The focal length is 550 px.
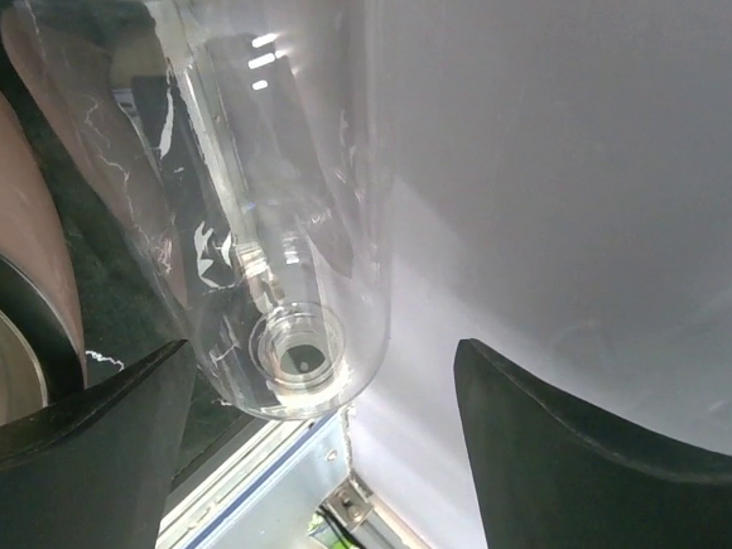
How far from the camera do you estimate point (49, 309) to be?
3.45 inches

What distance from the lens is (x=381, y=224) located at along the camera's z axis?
6.92 inches

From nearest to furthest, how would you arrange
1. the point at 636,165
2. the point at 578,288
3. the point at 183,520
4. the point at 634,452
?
the point at 634,452
the point at 636,165
the point at 578,288
the point at 183,520

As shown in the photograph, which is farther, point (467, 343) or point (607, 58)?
point (467, 343)

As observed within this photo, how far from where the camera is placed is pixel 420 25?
116 mm

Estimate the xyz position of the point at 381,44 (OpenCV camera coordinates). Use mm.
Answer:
(3, -53, 127)

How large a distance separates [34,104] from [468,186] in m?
0.10

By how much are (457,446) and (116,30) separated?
0.808ft

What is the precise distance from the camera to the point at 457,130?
12.7cm

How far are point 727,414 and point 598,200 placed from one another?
0.171 ft

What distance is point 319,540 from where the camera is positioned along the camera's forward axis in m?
0.63

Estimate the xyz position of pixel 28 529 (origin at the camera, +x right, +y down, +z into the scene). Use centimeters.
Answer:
(-4.3, 3.2, 6.5)

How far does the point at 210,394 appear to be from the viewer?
0.25 metres

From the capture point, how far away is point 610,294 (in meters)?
0.12

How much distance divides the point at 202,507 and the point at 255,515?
8.8 cm

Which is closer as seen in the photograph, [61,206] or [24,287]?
[24,287]

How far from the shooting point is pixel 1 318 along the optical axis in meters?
0.09

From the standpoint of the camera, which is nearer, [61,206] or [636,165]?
[636,165]

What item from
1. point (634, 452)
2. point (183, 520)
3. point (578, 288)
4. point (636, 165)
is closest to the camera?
point (634, 452)

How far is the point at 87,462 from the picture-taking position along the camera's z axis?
8.2 cm

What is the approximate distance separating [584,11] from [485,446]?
86 millimetres

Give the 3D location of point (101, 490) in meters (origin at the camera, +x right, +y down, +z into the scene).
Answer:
(-0.044, 0.036, 0.087)
